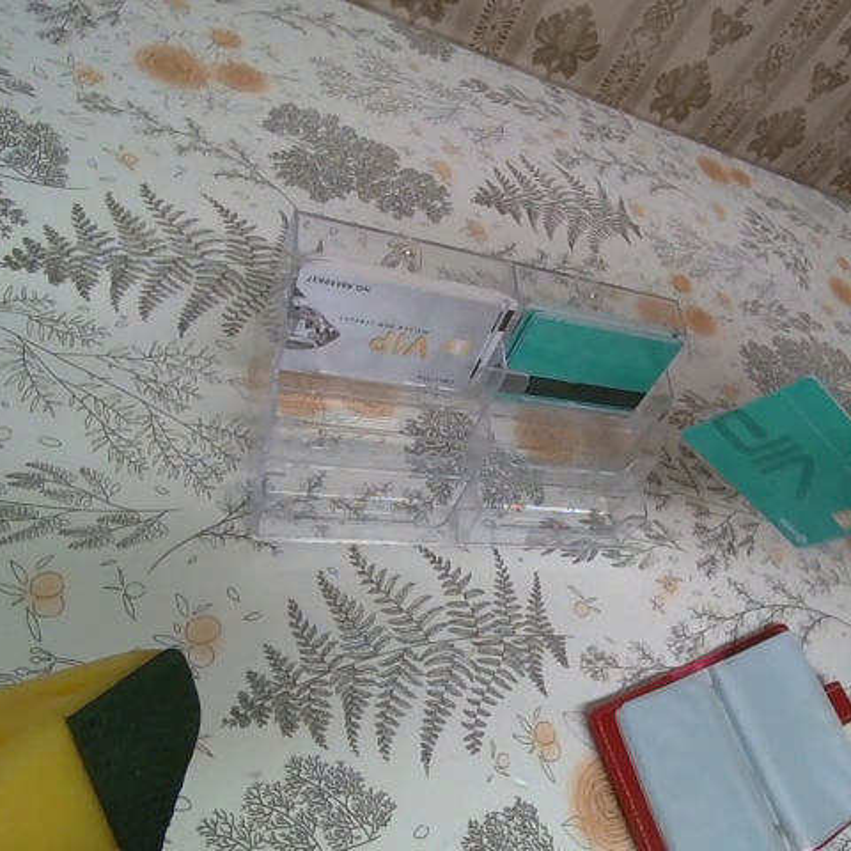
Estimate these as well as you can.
Estimate the distance from the camera to the white card near (389, 330).
The camera is 29.5 cm from the white card near (389, 330).

Give me a length estimate for the white card near (389, 330).
Looks like 9.2 cm.

